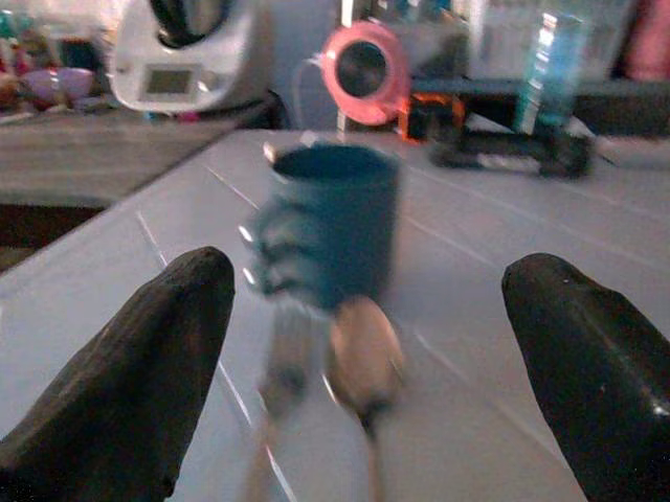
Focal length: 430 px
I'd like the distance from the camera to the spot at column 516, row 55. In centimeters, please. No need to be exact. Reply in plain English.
From the lens, the spot at column 516, row 55 is about 62 centimetres away.
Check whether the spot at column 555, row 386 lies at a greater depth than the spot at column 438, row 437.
No.
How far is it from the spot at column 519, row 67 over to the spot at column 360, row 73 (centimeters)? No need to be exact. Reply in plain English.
The spot at column 519, row 67 and the spot at column 360, row 73 are 24 centimetres apart.
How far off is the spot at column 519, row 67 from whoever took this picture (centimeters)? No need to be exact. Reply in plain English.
Measured from the camera, the spot at column 519, row 67 is 63 centimetres away.
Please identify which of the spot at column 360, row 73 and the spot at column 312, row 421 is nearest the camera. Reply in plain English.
Of the spot at column 360, row 73 and the spot at column 312, row 421, the lower depth value goes to the spot at column 312, row 421.
